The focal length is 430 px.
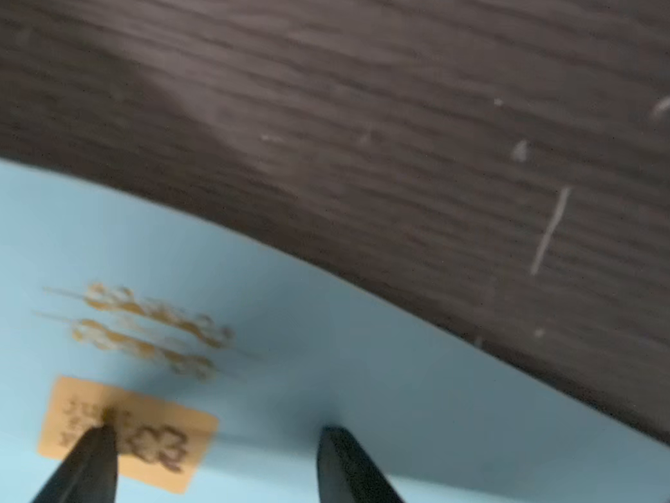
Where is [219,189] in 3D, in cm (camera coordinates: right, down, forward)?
(-2.3, -1.1, 8.3)

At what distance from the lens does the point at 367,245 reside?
0.090 meters

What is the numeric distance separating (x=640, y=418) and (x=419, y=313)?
1.89 inches

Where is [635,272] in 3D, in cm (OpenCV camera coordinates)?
(5.2, 0.3, 9.5)

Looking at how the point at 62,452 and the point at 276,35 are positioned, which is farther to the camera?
the point at 62,452

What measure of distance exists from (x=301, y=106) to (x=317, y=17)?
0.014 meters

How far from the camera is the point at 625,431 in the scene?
109mm

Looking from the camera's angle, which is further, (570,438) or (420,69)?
(570,438)

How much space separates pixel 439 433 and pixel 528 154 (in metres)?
0.059

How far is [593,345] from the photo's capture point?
101 mm

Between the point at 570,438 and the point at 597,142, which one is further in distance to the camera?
the point at 570,438

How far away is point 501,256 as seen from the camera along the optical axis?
9.2cm

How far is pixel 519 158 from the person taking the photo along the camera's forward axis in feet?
0.277

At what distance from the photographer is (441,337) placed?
98 mm

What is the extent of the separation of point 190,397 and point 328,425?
0.107 feet

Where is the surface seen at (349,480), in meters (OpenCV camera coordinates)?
(0.001, 0.037, 0.084)

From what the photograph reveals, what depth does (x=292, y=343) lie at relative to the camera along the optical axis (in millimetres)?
97

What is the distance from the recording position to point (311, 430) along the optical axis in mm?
107

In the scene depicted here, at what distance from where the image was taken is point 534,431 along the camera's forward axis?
0.108 meters
